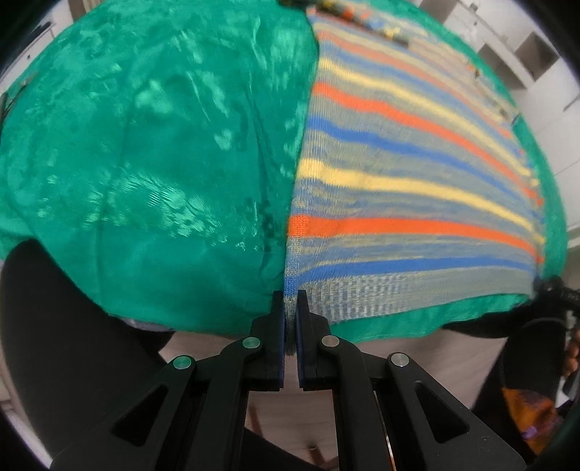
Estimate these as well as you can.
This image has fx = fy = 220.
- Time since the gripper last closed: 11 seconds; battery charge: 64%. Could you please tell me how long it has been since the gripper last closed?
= It has been 11 seconds since the gripper last closed.
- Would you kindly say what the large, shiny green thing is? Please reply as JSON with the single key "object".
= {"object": "fabric"}
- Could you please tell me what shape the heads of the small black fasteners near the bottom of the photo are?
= The heads of the small black fasteners are round.
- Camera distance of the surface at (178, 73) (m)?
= 0.108
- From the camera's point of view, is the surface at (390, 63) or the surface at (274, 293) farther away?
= surface at (390, 63)
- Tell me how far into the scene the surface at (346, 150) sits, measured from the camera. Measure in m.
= 0.112
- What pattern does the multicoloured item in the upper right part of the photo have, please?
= Coloured stripes
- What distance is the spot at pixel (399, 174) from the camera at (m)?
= 0.118
